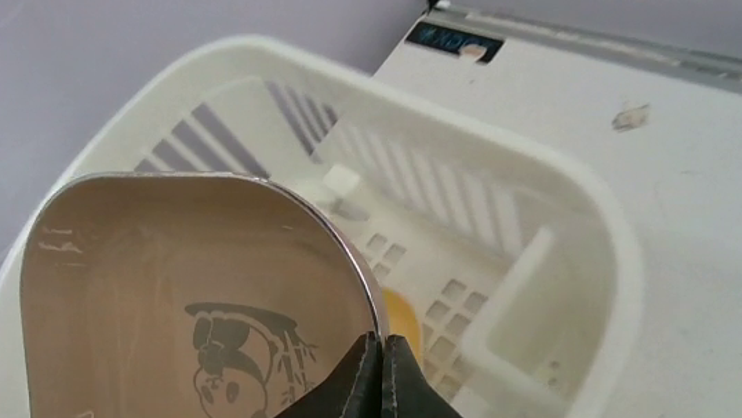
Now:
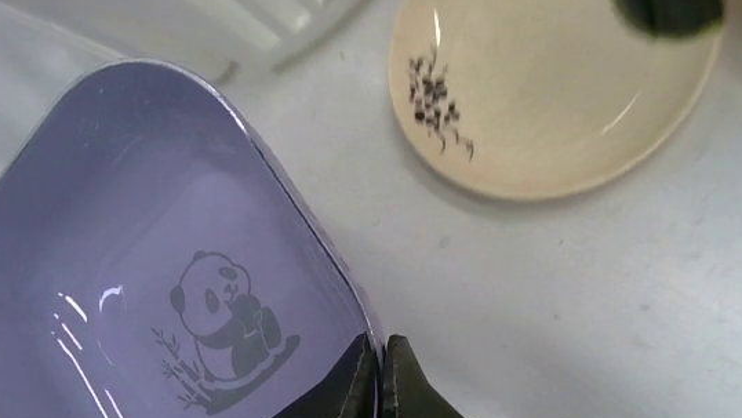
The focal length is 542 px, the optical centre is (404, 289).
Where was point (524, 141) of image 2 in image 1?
out of view
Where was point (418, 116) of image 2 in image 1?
out of view
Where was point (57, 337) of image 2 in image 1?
out of view
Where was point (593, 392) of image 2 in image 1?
out of view
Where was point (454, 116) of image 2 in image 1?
out of view
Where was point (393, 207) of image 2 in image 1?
out of view
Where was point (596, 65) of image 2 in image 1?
out of view
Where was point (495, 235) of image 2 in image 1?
out of view
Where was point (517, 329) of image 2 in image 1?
out of view
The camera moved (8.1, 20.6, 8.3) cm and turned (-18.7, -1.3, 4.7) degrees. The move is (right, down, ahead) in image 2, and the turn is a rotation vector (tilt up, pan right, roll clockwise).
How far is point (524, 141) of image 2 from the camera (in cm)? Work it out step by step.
In image 1: out of view, so can't triangulate
Depth ≈ 26.0 cm
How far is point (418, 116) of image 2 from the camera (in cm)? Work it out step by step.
In image 1: out of view, so can't triangulate
Depth ≈ 27.5 cm
